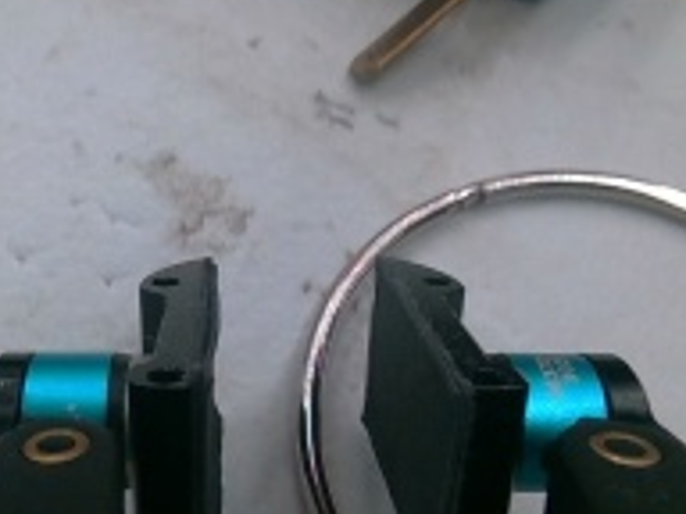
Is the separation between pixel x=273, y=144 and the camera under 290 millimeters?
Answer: Yes
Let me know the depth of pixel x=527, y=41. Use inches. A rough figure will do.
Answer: The depth is 6 inches.
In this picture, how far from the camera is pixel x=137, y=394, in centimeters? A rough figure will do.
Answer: 7 centimeters from the camera.
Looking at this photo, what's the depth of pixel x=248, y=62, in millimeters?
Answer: Maybe 145 millimeters.
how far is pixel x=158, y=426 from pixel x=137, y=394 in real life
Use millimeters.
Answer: It comes to 4 millimeters.
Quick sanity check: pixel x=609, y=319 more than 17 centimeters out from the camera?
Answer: No
